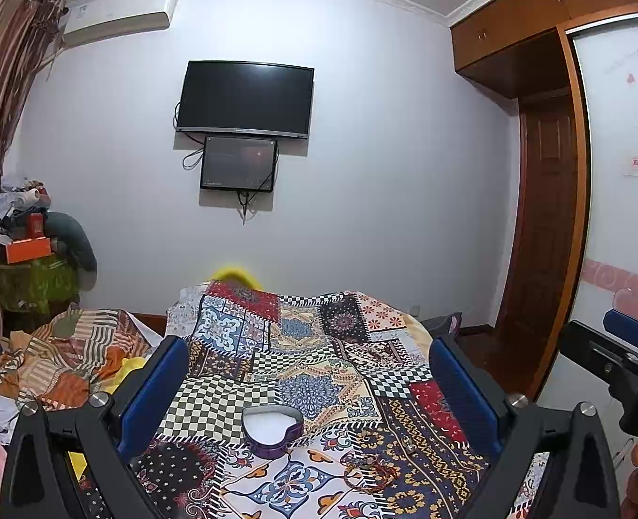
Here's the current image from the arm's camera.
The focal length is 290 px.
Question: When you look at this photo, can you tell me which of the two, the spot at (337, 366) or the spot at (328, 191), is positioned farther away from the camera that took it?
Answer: spot at (328, 191)

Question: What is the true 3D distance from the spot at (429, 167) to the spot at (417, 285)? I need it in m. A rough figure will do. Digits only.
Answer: 0.8

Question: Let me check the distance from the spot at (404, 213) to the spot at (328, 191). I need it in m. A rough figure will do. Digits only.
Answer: 0.5

